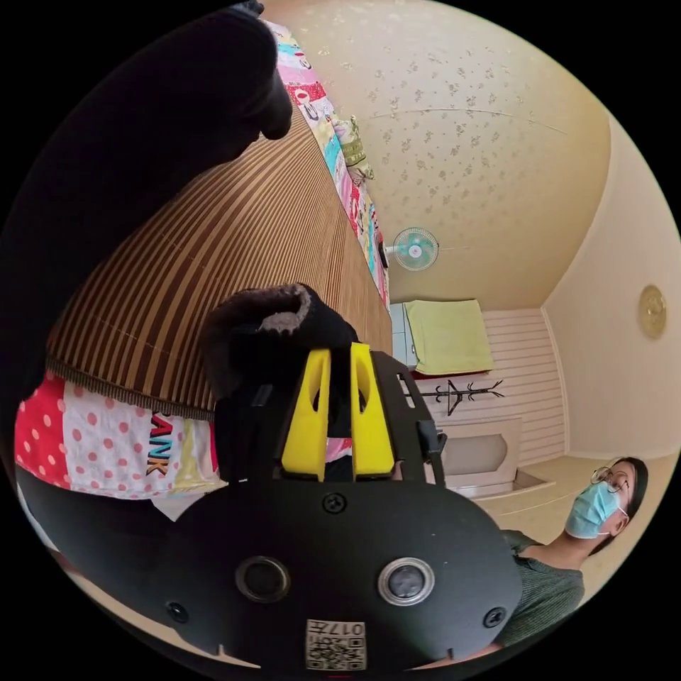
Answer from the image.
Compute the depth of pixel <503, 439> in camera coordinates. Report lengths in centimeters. Looks like 201.2 centimeters.
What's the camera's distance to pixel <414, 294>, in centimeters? I'd say 270.0 centimeters.
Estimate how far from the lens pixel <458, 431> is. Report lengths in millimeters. 2302 millimeters, roughly.
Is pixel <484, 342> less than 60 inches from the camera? no
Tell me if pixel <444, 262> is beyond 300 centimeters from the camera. no
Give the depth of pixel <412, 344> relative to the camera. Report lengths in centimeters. Roughly 255.9 centimeters.
